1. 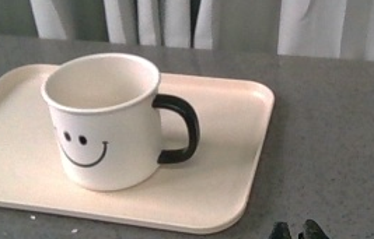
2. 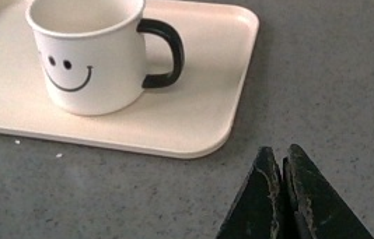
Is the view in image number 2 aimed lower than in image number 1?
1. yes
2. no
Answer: 1
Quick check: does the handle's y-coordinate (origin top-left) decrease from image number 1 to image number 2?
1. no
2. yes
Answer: 2
